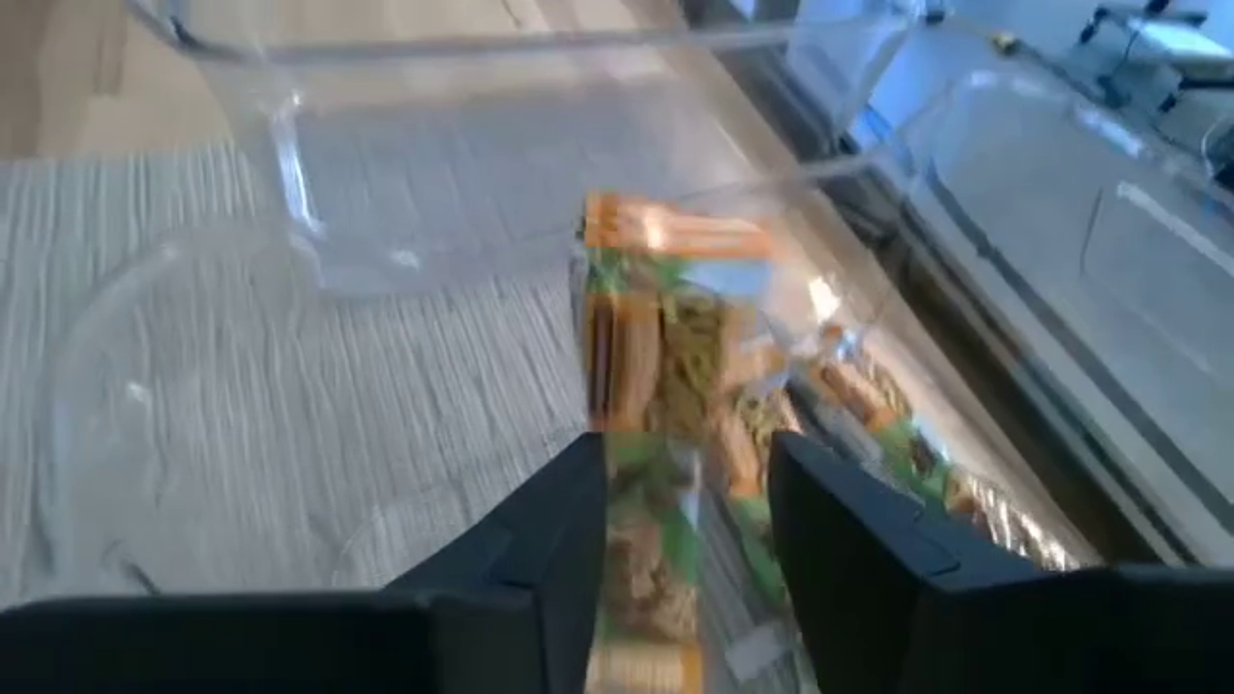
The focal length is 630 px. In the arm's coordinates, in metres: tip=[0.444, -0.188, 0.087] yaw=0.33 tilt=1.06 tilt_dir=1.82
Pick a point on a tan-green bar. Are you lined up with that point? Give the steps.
Tan-green bar: pixel (668, 367)
Where the gripper would land, going straight down: (687, 454)
Gap right in the picture ≈ -0.006 m
Gap up in the picture ≈ 0.007 m
Picture right, in the arm's axes = (cos(yaw), sin(yaw)) = (cos(0.33), sin(0.33)) = (0.946, 0.324)
Picture up, in the arm's axes = (-sin(yaw), cos(yaw)) = (-0.324, 0.946)
Move = gap right × picture right + gap up × picture up = -0.006 × (0.946, 0.324) + 0.007 × (-0.324, 0.946) = (-0.008, 0.005) m
Goal = tip + move = (0.444, -0.188) + (-0.008, 0.005) = (0.436, -0.183) m
Length of the move = √((-0.008)² + 0.005²) = 0.009 m
Lined up (within 0.02 m)? 0.009 < 0.02, so yes
